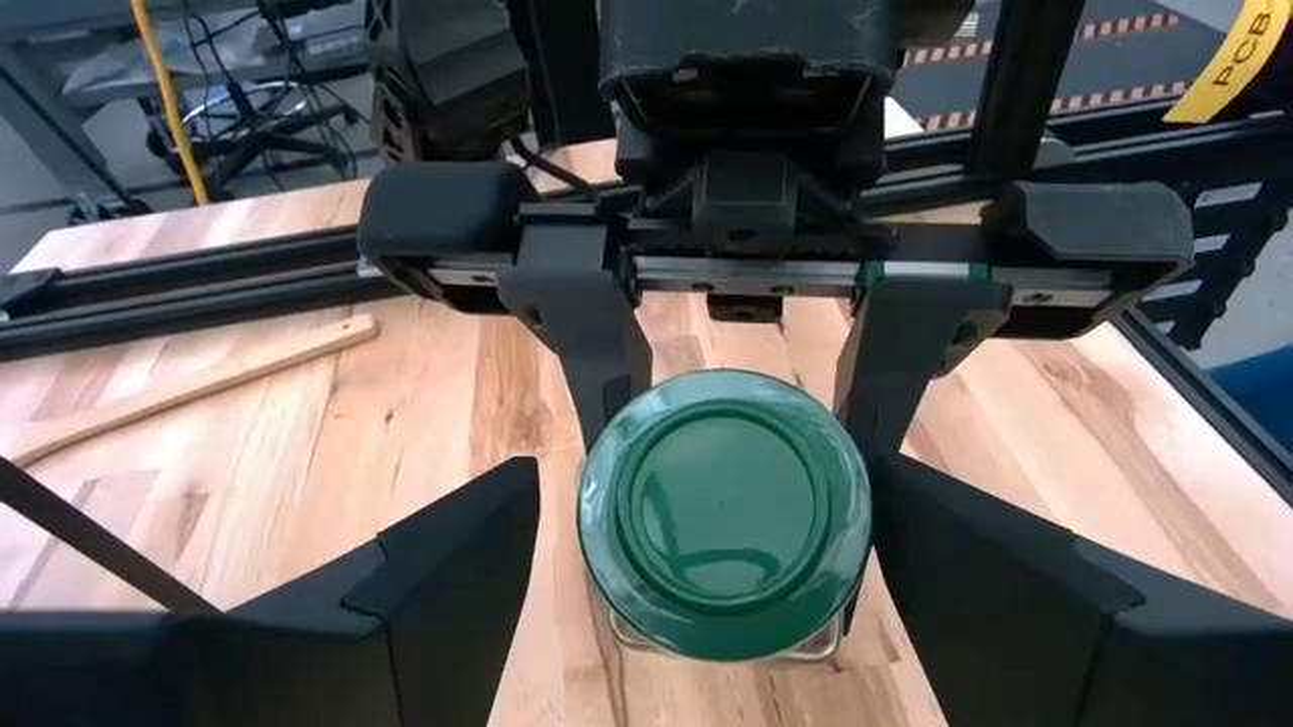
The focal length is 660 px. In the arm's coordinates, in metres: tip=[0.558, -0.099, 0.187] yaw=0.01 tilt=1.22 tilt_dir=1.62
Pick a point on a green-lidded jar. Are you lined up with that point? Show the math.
Green-lidded jar: pixel (724, 487)
Spot straight below the gripper: (712, 484)
Error right in the picture ≈ 0.001 m
Error up in the picture ≈ -0.008 m
Picture right, in the arm's axes = (cos(yaw), sin(yaw)) = (cos(0.01), sin(0.01)) = (1.000, 0.010)
Picture up, in the arm's axes = (-sin(yaw), cos(yaw)) = (-0.010, 1.000)
Move = error right × picture right + error up × picture up = 0.001 × (1.000, 0.010) + (-0.008) × (-0.010, 1.000) = (0.001, -0.008) m
Target = tip + move = (0.558, -0.099) + (0.001, -0.008) = (0.559, -0.107) m
Length of the move = √(0.001² + (-0.008)²) = 0.008 m
Lined up (within 0.02 m)? 0.008 < 0.02, so yes
